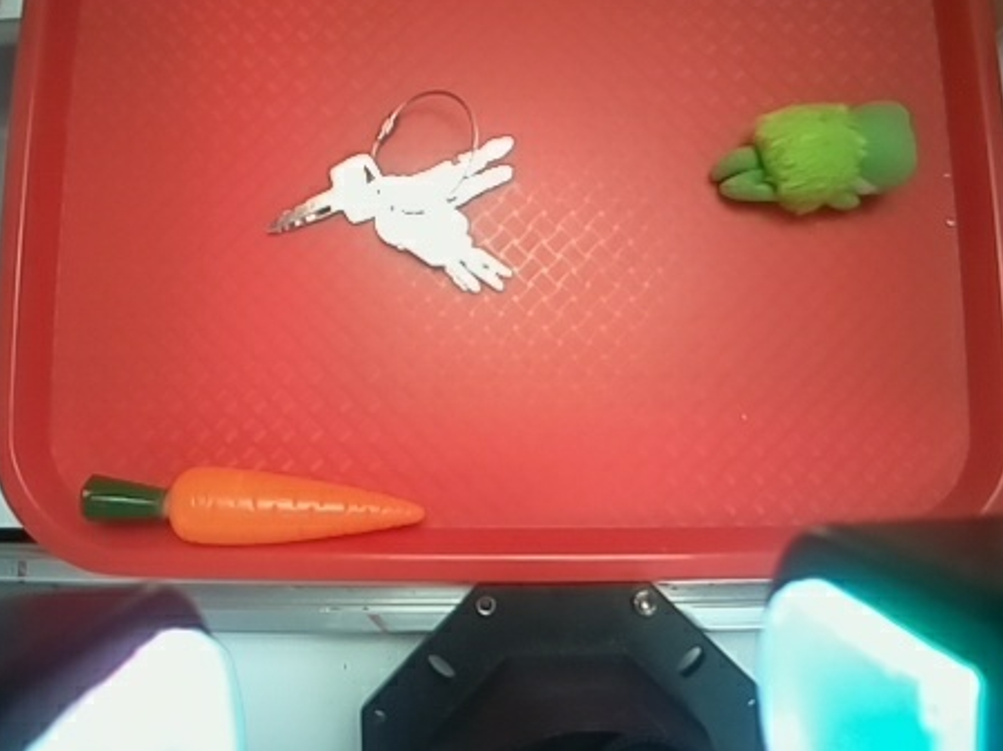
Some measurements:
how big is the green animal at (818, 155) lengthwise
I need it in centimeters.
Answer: It's about 7 centimeters long.
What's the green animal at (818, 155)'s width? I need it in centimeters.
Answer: 4 centimeters wide.
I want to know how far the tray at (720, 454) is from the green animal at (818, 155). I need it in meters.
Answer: My estimate is 0.12 meters.
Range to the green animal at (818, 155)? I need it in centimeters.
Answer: It's 28 centimeters away.
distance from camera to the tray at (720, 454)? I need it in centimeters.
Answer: 30 centimeters, roughly.
